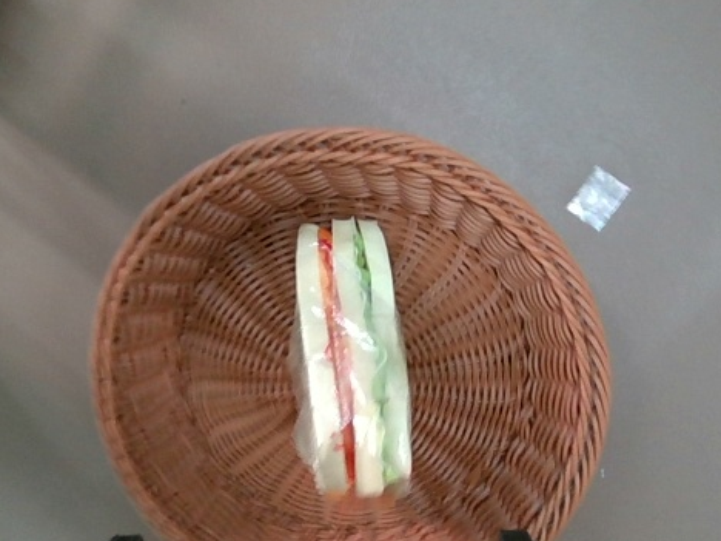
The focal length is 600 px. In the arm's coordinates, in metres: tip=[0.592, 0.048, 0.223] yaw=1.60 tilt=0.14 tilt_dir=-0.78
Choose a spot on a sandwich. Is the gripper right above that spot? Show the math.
Sandwich: pixel (350, 356)
Where the gripper would land: (358, 369)
Error right in the image: about -0.004 m
Error up in the image: about 0.005 m
Image right, in the arm's axes = (cos(yaw), sin(yaw)) = (cos(1.60), sin(1.60)) = (-0.029, 1.000)
Image up, in the arm's axes = (-sin(yaw), cos(yaw)) = (-1.000, -0.029)
Move = error right * image right + error up * image up = -0.004 * (-0.029, 1.000) + 0.005 * (-1.000, -0.029) = (-0.005, -0.004) m
New position = tip + move = (0.592, 0.048) + (-0.005, -0.004) = (0.587, 0.044) m
Length of the move = sqrt((-0.005)^2 + (-0.004)^2) = 0.006 m
Lined up (within 0.02 m)? 0.006 < 0.02, so yes
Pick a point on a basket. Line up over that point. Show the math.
Basket: pixel (173, 329)
Where the gripper would land: (358, 369)
Error right in the image: about -0.122 m
Error up in the image: about -0.004 m
Image right, in the arm's axes = (cos(yaw), sin(yaw)) = (cos(1.60), sin(1.60)) = (-0.029, 1.000)
Image up, in the arm's axes = (-sin(yaw), cos(yaw)) = (-1.000, -0.029)
Move = error right * image right + error up * image up = -0.122 * (-0.029, 1.000) + (-0.004) * (-1.000, -0.029) = (0.008, -0.122) m
New position = tip + move = (0.592, 0.048) + (0.008, -0.122) = (0.600, -0.074) m
Length of the move = sqrt(0.008^2 + (-0.122)^2) = 0.122 m
Lined up already (within 0.02 m)? 0.122 >= 0.02, so no
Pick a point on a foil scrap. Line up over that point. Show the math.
Foil scrap: pixel (601, 198)
Where the gripper would land: (358, 369)
Error right in the image: about 0.132 m
Error up in the image: about 0.071 m
Image right, in the arm's axes = (cos(yaw), sin(yaw)) = (cos(1.60), sin(1.60)) = (-0.029, 1.000)
Image up, in the arm's axes = (-sin(yaw), cos(yaw)) = (-1.000, -0.029)
Move = error right * image right + error up * image up = 0.132 * (-0.029, 1.000) + 0.071 * (-1.000, -0.029) = (-0.075, 0.130) m
New position = tip + move = (0.592, 0.048) + (-0.075, 0.130) = (0.517, 0.178) m
Length of the move = sqrt((-0.075)^2 + 0.130^2) = 0.150 m
Lined up already (within 0.02 m)? 0.150 >= 0.02, so no
